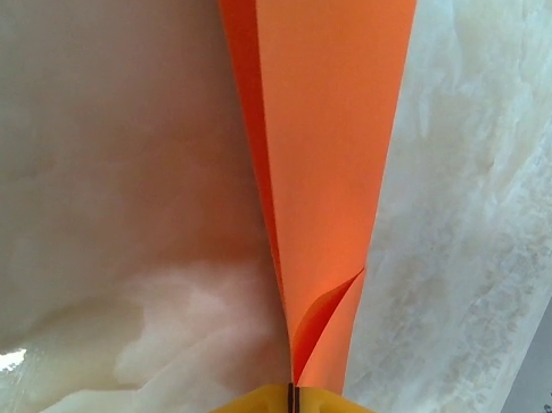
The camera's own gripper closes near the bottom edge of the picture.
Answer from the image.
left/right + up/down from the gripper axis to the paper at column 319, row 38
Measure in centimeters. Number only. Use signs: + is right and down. (0.6, -7.0)
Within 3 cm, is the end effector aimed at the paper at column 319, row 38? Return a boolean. False
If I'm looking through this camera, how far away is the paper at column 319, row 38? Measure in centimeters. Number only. 11.1
